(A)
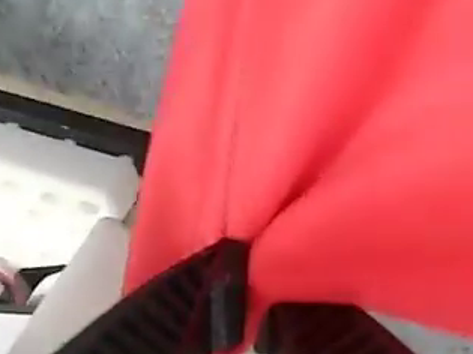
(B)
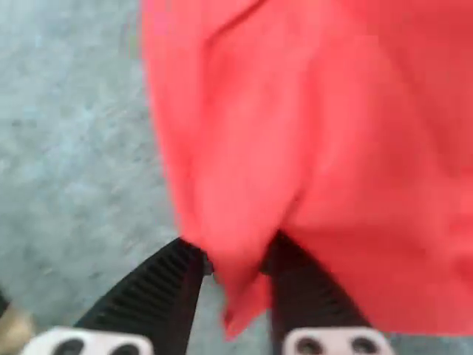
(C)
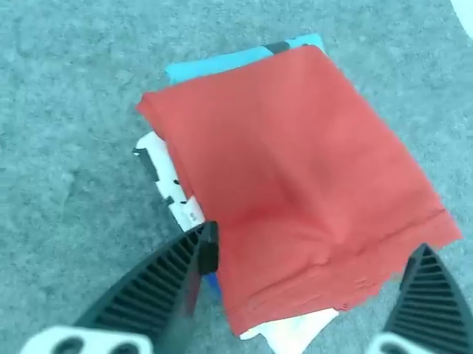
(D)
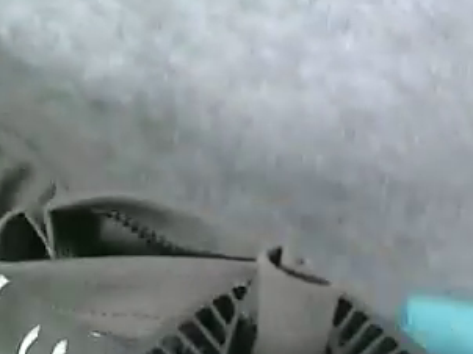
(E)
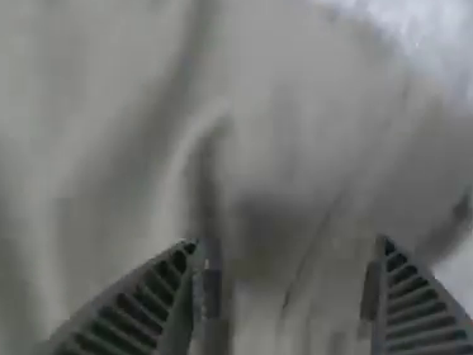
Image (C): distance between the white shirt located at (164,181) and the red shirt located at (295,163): 84 millimetres
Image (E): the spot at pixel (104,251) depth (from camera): 163 millimetres
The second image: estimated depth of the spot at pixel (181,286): 95 millimetres
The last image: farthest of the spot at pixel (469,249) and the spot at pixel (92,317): The spot at pixel (469,249)
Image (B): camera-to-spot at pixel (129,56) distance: 97 millimetres
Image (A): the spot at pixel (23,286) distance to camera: 195 millimetres
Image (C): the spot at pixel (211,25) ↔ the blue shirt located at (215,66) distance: 60 millimetres
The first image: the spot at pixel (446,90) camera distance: 126 millimetres
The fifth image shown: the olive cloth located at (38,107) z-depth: 161 millimetres
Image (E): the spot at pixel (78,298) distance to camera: 167 millimetres
